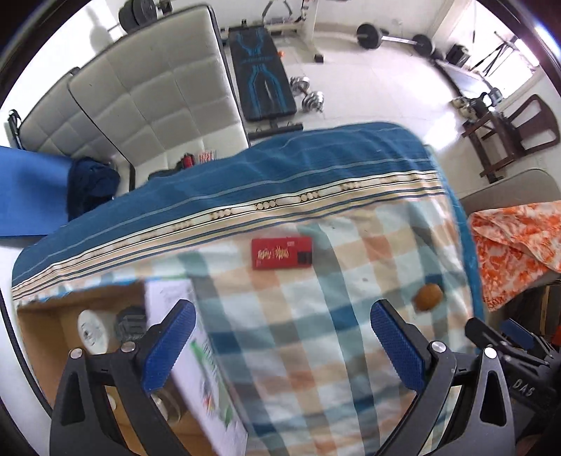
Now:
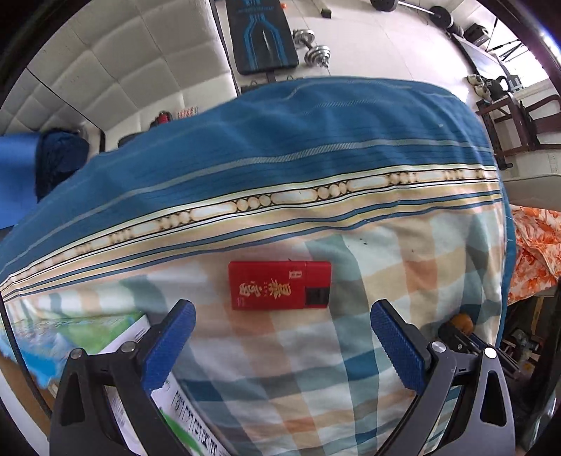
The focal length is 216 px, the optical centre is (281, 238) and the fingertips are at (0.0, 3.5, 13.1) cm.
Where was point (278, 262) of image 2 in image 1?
[280, 238]
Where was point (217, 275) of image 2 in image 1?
[244, 248]
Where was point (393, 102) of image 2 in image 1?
[345, 142]
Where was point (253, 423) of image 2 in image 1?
[263, 376]
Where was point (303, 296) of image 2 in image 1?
[295, 257]
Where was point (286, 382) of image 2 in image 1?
[289, 330]
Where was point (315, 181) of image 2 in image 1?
[298, 191]
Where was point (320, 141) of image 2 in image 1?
[302, 170]
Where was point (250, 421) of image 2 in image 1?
[261, 373]
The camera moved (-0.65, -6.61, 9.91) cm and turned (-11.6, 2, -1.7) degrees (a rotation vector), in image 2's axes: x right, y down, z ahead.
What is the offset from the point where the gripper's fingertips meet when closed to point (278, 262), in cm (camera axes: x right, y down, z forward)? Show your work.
Match in image 1: (280, 238)
Lens distortion: small
Corrected for the turn = (280, 238) rotated by (11.6, -2, 1.7) degrees = (273, 194)
Disparity in y = 194 - 262 = -68 px
Pixels from centre = 194 - 238 = -44 px
Depth = (focal length * move down - pixels from centre * move ahead) / disparity = (216 * (-6.61) - (-44) * 9.91) / (-68) = (-1427.76 - (-436.04)) / (-68) = -991.72 / (-68) = 14.6 cm
Right of the camera = (x - centre x) * depth / focal length = (278 - 281) * 14.6 / 216 = -0.2 cm
Down from the camera = (y - centre y) * depth / focal length = (262 - 238) * 14.6 / 216 = 1.6 cm
Offset = (right, down, depth) - fingertips = (-0.2, 1.6, 14.6) - (0.0, 3.5, 13.1) = (-0.2, -1.9, 1.5) cm
Would the fingertips close on that exact spot? no
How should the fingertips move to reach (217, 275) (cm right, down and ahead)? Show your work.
Match in image 1: (244, 248)
Lens distortion: small
Corrected for the turn = (244, 248) rotated by (11.6, -2, 1.7) degrees = (236, 203)
Disparity in y = 203 - 275 = -72 px
Pixels from centre = 203 - 238 = -35 px
Depth = (focal length * move down - pixels from centre * move ahead) / disparity = (216 * (-6.61) - (-35) * 9.91) / (-72) = (-1427.76 - (-346.85)) / (-72) = -1080.91 / (-72) = 15.0 cm
Right of the camera ≈ -4.6 cm
Down from the camera ≈ 2.7 cm
Offset = (right, down, depth) - fingertips = (-4.6, 2.7, 15.0) - (0.0, 3.5, 13.1) = (-4.6, -0.8, 1.9) cm
Would the fingertips close on that exact spot? no
